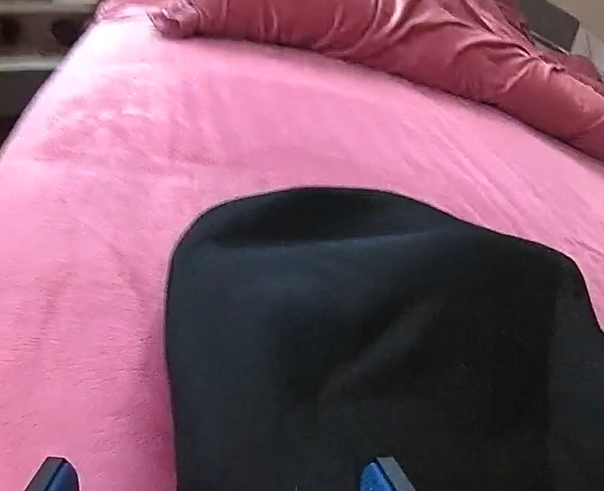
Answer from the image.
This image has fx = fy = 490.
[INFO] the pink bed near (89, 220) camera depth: 0.321 m
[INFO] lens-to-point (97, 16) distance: 0.959 m
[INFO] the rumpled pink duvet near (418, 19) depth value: 0.962 m
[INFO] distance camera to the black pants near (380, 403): 0.208 m
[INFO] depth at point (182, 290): 0.254 m
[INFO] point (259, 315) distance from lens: 0.231 m
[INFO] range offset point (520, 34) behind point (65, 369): 1.209 m
